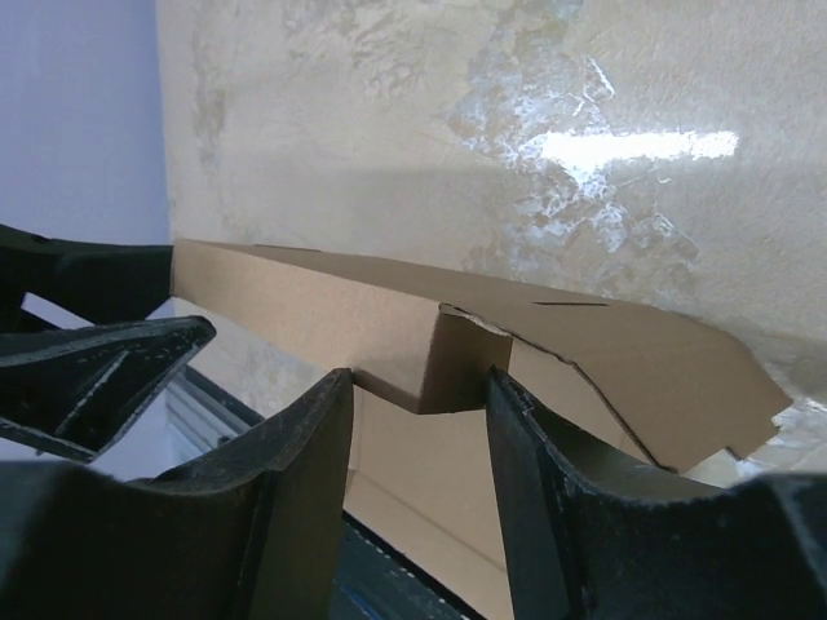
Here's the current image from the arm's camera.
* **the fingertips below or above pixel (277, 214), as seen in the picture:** below
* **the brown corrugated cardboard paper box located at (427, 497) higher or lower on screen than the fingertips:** lower
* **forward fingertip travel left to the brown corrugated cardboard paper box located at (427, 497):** 0.043 m
